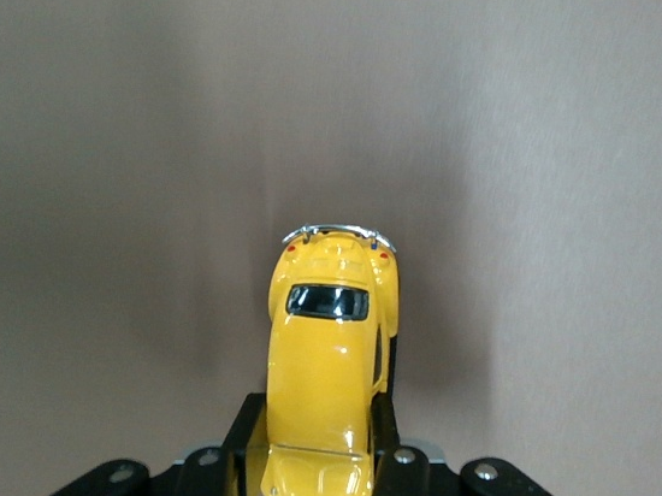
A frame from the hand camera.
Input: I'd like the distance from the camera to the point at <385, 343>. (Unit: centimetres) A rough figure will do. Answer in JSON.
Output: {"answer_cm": 15}
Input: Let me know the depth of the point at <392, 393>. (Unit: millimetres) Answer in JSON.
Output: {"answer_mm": 174}
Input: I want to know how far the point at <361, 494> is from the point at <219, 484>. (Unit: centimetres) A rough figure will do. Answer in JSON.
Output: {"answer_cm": 6}
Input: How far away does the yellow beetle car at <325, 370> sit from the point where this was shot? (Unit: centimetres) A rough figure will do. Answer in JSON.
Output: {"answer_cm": 14}
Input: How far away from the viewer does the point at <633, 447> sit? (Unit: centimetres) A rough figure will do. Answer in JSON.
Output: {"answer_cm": 16}
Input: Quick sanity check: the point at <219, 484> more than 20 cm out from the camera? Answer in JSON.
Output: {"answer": false}
